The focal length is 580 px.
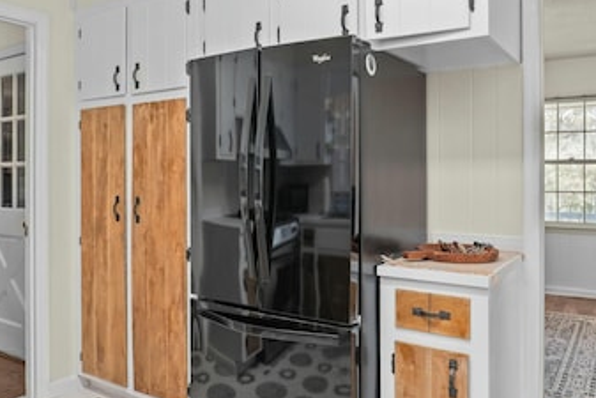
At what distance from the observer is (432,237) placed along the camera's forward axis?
9.25ft

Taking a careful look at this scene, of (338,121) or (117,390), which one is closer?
(338,121)

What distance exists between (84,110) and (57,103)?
6.7 inches

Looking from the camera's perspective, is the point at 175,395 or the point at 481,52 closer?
the point at 481,52

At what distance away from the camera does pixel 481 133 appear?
2.70 m

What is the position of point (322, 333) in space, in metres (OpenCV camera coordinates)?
(0.09, 0.50, 2.20)

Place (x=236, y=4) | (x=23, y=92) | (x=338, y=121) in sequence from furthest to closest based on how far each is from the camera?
1. (x=23, y=92)
2. (x=236, y=4)
3. (x=338, y=121)

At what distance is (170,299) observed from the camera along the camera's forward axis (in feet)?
9.78

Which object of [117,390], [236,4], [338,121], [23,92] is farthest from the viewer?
[23,92]

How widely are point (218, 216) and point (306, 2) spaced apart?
101cm

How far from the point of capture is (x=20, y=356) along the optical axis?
3.95 meters

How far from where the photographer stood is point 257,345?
2352 millimetres

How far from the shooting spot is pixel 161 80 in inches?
118

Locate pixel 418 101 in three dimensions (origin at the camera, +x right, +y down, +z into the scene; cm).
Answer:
(55, -45, 270)

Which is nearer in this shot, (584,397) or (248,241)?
(248,241)

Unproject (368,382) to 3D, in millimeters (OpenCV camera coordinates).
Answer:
(261, 692, 2261)

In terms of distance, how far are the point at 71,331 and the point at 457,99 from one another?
2576 mm

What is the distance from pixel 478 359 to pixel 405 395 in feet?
1.05

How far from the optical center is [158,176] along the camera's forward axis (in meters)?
2.98

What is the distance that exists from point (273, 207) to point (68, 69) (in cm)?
193

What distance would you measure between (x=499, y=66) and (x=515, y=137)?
329 millimetres

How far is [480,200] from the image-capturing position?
2.72 meters

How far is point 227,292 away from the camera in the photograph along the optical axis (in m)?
2.43
